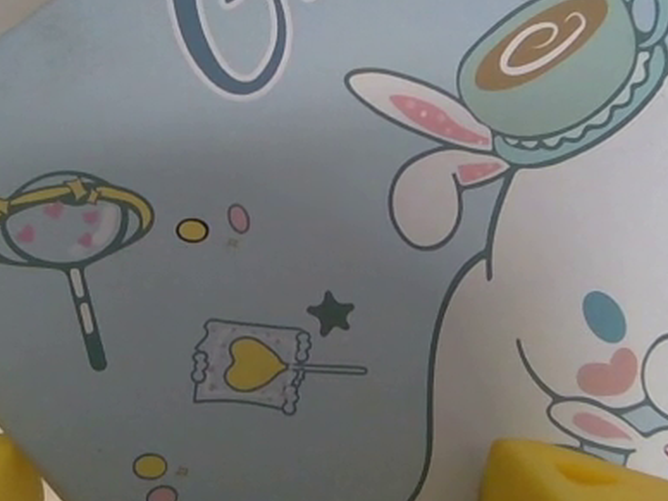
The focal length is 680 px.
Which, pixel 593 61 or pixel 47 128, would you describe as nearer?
pixel 47 128

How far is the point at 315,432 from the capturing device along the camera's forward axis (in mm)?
90

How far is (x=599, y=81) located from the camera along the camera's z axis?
0.329 ft

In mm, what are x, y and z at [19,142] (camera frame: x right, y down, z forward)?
(-38, -13, 78)

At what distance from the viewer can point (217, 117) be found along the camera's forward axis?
0.278ft

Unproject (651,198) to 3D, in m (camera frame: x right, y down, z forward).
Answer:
(0.046, -0.008, 0.103)

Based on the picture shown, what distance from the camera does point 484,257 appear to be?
9.6 cm

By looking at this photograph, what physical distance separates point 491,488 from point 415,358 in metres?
0.022

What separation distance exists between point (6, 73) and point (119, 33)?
0.048 feet

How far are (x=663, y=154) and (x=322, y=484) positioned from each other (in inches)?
2.67

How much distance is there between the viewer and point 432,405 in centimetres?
9.4

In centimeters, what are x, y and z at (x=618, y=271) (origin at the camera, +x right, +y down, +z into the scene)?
(4.0, 0.3, 10.1)

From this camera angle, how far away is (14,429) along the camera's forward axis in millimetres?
80

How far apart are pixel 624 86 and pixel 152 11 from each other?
6.8cm

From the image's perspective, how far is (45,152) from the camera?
7.9cm

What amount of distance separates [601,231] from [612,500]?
0.125ft

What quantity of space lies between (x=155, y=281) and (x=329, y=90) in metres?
0.034

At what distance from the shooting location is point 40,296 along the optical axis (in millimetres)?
79

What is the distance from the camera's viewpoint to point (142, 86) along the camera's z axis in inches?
3.23
